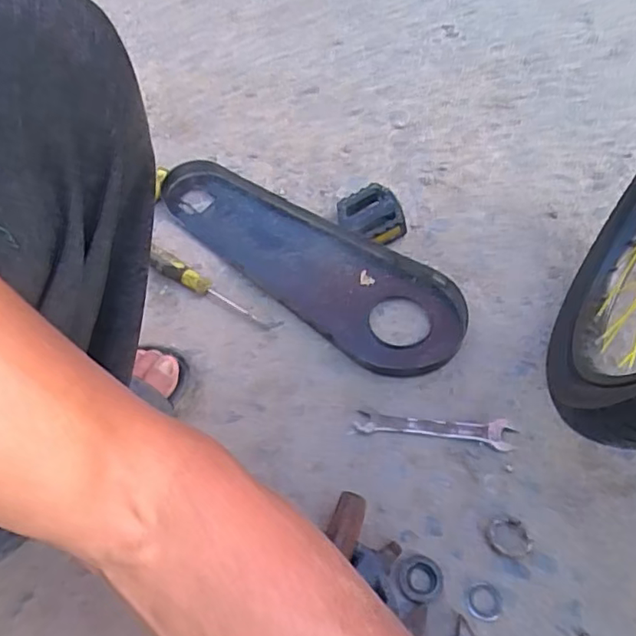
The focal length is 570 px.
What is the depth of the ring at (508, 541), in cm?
50.6
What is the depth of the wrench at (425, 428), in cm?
57.5
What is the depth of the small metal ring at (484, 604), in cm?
48.5
